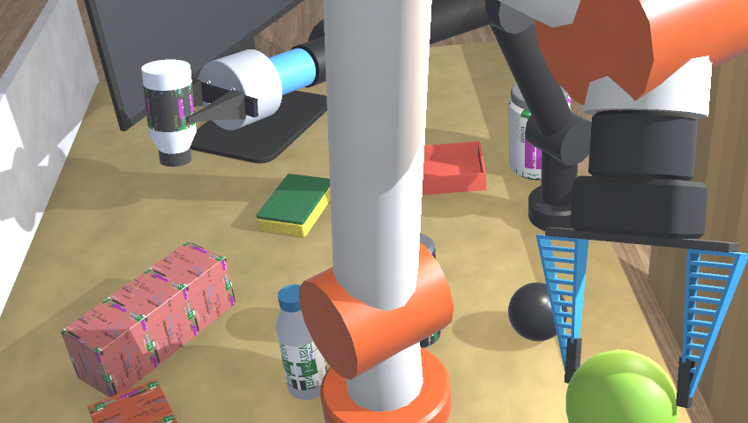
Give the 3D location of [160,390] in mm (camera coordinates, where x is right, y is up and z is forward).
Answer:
(-233, -196, 1028)

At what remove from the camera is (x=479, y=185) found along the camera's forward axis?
133.7 centimetres

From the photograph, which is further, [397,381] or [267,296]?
[267,296]

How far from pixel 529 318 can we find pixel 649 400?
17.29 inches

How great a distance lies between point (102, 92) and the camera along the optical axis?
5.635 ft

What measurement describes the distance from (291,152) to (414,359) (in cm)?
61.2

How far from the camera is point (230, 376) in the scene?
1.074 meters

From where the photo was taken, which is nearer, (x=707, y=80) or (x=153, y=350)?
(x=707, y=80)

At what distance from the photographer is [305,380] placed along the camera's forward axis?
3.334ft

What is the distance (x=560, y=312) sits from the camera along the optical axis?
2.196 feet

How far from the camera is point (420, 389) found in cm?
97.9

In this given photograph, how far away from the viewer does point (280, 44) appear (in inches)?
132.61

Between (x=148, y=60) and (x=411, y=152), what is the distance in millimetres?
634

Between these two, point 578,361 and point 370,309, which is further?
point 370,309

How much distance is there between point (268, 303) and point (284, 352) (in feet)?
0.597

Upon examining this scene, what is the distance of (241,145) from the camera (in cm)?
149.1

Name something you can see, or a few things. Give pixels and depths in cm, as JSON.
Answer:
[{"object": "ball", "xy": [533, 312], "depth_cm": 103.7}, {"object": "box", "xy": [149, 319], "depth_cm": 106.6}]

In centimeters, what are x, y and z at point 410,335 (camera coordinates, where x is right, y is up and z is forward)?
(3.5, -11.9, 90.3)
